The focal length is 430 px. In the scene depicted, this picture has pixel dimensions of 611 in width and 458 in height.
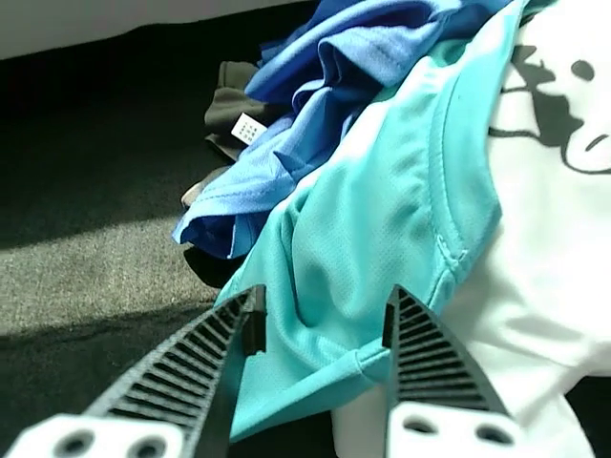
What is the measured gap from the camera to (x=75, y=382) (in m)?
0.231

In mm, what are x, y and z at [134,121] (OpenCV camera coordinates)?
(-132, -83, 358)

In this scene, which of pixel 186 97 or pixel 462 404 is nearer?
pixel 462 404

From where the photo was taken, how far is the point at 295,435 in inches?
8.22

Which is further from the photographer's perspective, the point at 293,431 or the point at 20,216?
the point at 20,216

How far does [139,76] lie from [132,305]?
0.760 feet

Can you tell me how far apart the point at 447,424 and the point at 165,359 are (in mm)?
58

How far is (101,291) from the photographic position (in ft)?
0.861

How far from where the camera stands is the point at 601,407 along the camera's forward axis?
7.38 inches

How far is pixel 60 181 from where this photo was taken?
0.327 m

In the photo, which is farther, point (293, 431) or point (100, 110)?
point (100, 110)

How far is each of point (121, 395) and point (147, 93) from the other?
1.124 feet

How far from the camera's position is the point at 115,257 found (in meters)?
0.277

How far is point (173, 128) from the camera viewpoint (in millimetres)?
348

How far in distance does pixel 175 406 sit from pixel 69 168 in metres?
0.303

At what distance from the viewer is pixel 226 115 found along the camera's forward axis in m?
0.325

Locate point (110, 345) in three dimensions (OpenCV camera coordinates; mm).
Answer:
(-101, 68, 240)

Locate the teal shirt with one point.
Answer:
(382, 230)
